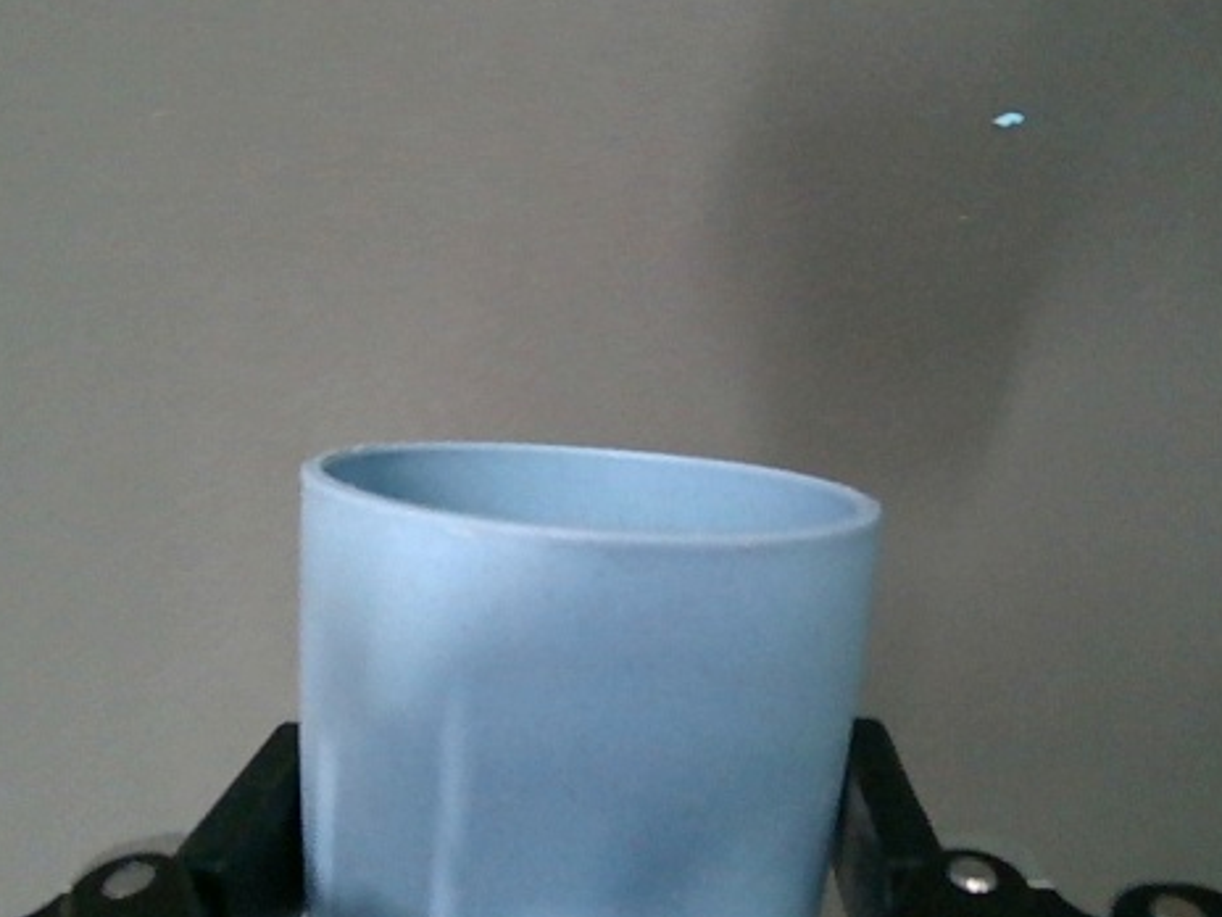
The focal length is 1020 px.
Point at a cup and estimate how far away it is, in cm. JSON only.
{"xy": [580, 657], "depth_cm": 10.6}
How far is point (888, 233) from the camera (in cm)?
28.5
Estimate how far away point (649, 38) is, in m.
0.278
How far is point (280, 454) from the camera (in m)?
0.310
